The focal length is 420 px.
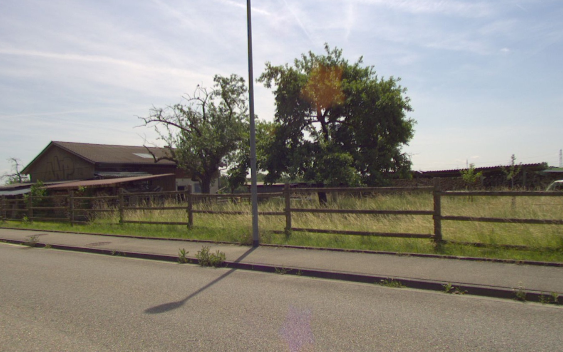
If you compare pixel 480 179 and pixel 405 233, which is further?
pixel 480 179

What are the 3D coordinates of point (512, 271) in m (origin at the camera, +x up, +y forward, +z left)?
(-1.49, 6.79, -3.69)

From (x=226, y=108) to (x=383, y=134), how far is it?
10388 millimetres

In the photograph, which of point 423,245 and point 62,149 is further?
point 62,149

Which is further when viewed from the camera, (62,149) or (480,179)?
(62,149)

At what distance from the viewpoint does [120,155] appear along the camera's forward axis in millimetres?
39448

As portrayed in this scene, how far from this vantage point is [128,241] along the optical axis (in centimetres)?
1272

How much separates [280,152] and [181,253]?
35.8 feet

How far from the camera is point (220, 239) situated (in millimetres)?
11248

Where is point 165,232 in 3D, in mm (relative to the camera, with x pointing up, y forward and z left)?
(-1827, 13666, 3874)

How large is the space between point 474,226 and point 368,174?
964cm

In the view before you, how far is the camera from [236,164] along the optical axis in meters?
22.5

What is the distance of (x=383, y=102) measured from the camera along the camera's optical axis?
735 inches

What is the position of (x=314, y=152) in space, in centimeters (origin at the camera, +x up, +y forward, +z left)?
(104, 1867, -147)

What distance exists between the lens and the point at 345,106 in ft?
66.6

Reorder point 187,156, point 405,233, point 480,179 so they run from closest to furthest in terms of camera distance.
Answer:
point 405,233 < point 187,156 < point 480,179

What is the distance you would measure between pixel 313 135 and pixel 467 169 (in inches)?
544

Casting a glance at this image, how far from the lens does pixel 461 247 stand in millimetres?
8502

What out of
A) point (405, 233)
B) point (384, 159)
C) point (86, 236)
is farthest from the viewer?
point (384, 159)

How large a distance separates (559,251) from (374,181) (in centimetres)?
1162

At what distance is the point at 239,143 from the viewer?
23.8 metres

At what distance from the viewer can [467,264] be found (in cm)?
738

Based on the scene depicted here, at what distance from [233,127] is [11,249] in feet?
58.1
